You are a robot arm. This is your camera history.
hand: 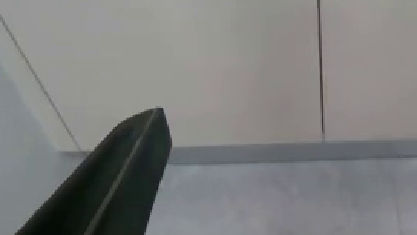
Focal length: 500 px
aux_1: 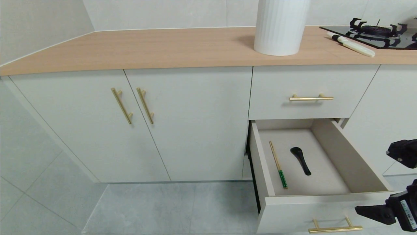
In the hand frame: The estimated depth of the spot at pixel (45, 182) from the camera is 83 cm.
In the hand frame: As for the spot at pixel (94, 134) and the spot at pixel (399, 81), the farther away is the spot at pixel (94, 134).
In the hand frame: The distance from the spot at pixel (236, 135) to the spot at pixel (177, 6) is 25 cm.
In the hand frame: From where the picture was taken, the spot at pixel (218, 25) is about 66 cm away.
